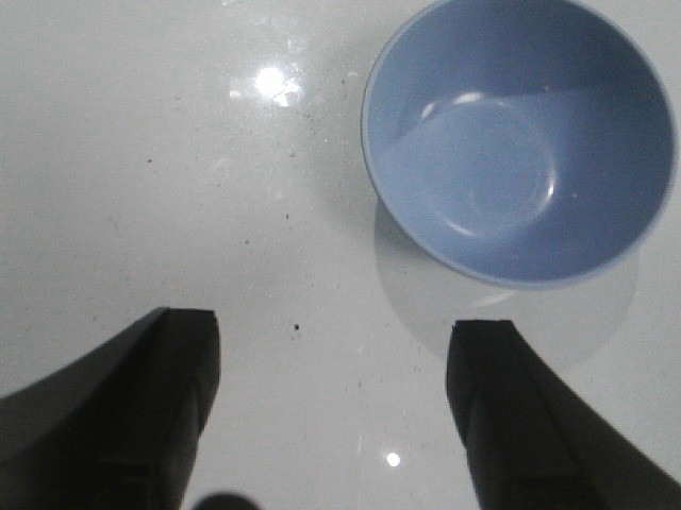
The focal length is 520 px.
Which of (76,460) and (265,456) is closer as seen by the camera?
(76,460)

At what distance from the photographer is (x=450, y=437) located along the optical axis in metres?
0.251

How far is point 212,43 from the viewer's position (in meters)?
0.298

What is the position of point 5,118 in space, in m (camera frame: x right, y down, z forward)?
(-0.182, -0.061, 0.286)

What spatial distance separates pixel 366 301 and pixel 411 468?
3.18 inches

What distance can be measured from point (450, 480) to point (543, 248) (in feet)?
0.388

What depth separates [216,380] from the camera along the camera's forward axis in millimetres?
112

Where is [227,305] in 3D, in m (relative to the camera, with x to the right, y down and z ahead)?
(-0.058, 0.037, 0.264)

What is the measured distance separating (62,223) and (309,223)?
128 millimetres

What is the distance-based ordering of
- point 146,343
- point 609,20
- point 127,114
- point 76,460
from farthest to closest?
point 127,114 → point 609,20 → point 146,343 → point 76,460

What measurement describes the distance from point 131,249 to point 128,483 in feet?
0.701

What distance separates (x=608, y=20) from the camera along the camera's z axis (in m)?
0.237

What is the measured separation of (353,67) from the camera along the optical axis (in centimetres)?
29.6

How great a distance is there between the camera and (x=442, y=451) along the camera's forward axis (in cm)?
25.0

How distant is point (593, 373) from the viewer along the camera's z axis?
25.9cm

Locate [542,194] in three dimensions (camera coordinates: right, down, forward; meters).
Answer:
(0.107, -0.019, 0.278)

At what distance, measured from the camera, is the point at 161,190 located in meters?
0.277

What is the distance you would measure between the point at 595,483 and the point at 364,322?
0.196 metres

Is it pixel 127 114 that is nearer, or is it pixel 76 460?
pixel 76 460

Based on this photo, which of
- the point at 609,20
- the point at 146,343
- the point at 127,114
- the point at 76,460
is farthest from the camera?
the point at 127,114

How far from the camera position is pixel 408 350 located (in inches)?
10.24

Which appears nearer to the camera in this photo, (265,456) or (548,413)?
(548,413)

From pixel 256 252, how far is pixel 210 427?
8.7cm
